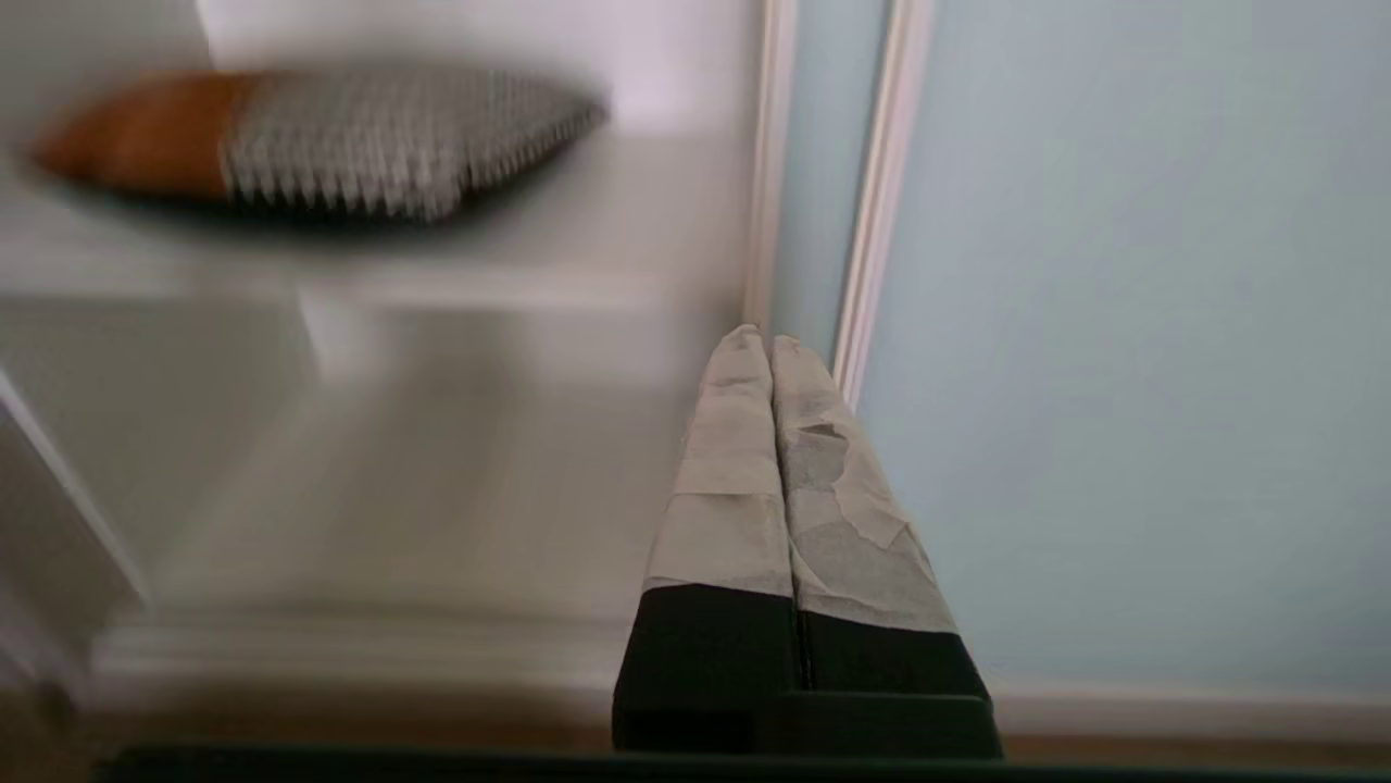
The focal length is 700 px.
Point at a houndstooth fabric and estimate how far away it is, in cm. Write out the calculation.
Position in the image: (378, 143)
Opposite edges: (223, 144), (564, 144)
Size in pixels = 564 - 223 = 341 px
Real size ≈ 29.9 cm
Depth = focal length · real size / size in pixels = 700 · 29.9 / 341 = 61.4 cm
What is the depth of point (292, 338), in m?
1.076
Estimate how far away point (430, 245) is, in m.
0.584
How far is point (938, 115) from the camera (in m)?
0.408
